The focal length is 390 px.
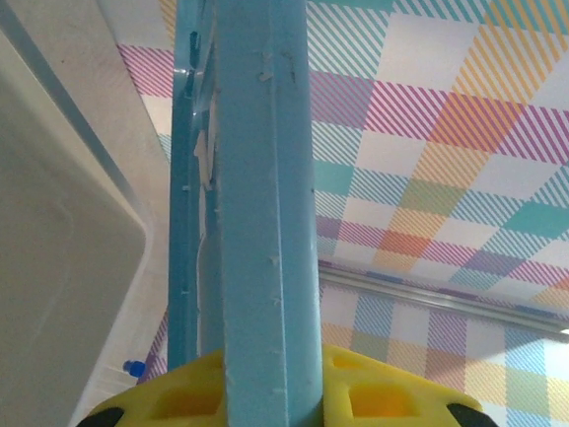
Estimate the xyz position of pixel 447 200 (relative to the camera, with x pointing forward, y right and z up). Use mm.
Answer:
(634, 265, 21)

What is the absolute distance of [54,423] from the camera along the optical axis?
28.4 cm

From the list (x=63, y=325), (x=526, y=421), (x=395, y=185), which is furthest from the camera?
(x=526, y=421)

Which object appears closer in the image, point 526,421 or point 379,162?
point 379,162

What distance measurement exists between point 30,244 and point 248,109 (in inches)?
13.67

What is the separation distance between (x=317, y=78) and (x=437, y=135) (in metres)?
0.179

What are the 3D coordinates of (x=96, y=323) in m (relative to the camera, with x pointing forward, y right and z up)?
(0.312, -0.154, -0.090)

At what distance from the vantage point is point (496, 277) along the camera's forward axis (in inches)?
32.10

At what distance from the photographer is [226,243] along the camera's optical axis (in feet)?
0.216

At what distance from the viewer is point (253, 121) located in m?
0.069

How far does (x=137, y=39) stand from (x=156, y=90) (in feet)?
0.277

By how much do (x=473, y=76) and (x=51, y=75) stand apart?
414mm

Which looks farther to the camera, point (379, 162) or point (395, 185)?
point (395, 185)

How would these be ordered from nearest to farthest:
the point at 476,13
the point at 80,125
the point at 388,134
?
the point at 80,125
the point at 476,13
the point at 388,134

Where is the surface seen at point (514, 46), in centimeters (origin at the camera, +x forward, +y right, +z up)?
(39.2, 23.2, 16.8)

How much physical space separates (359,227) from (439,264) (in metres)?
0.203

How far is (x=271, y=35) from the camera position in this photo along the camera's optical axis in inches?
2.84

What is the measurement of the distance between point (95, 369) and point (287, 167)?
30.6 cm

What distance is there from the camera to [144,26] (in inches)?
18.71

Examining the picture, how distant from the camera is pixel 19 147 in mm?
244

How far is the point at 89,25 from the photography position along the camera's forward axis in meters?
0.450

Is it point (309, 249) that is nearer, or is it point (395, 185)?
point (309, 249)

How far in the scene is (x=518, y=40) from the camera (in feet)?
1.265
